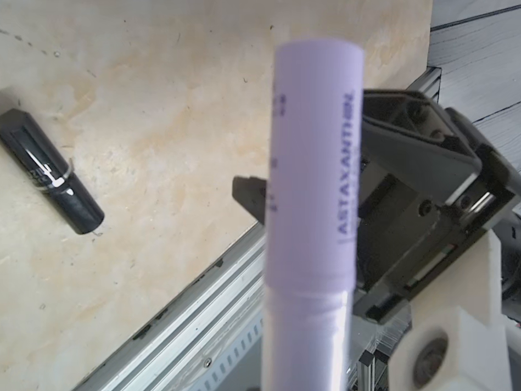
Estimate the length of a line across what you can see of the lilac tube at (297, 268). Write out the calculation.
True size: about 1.6 cm
Opposite edges: (265, 267), (355, 270)
Size in pixels = sqrt((355 - 265)^2 + (270 - 267)^2) = 90 px
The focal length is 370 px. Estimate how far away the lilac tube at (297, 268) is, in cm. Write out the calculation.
Depth = focal length * true size / size in pixels = 370 * 1.6 / 90 = 6.6 cm
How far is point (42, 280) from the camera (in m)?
0.233
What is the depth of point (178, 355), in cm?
34.9
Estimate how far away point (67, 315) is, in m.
0.254
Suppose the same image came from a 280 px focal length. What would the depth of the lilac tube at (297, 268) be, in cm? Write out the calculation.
Depth = focal length * true size / size in pixels = 280 * 1.6 / 90 = 5.0 cm
